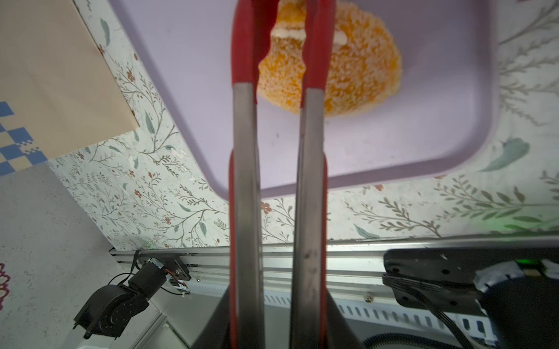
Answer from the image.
Was the camera aimed too far left to have the lilac tray near (431,125) centred?
1: no
2: yes
Answer:
2
A puck slides from the lilac tray near (431,125) horizontally toward the right border of the image. Will it go over the image's central vertical line?
1: no
2: yes
Answer:
1
